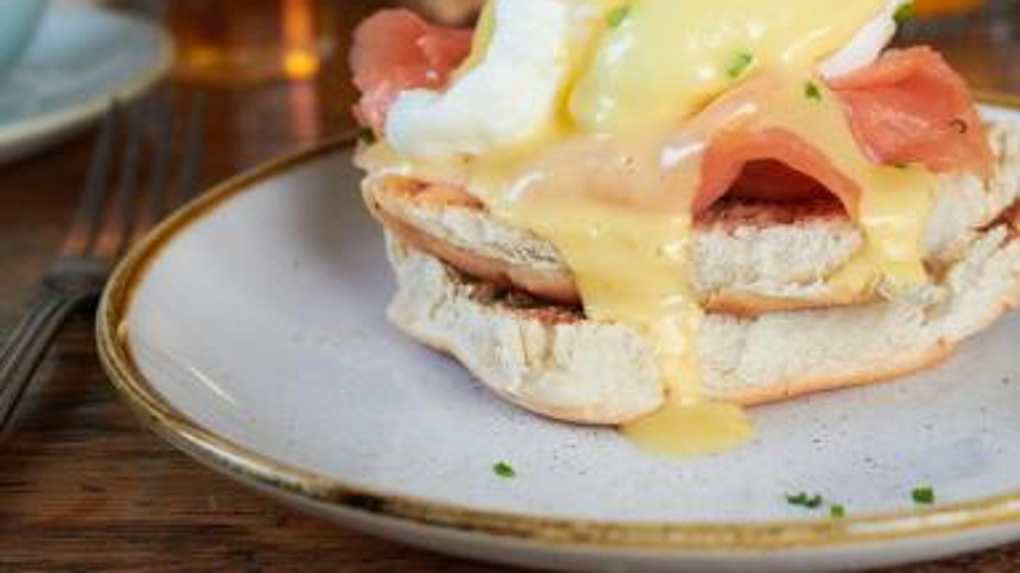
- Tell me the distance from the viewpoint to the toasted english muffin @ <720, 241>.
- It's roughly 45.8 cm from the lens.
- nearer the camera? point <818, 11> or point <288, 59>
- Closer: point <818, 11>
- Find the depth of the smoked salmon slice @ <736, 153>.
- It's about 45.6 cm away.
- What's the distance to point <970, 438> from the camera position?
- Depth: 45.6 cm.
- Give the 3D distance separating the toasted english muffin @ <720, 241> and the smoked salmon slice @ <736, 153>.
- Straight line: 1.5 cm.
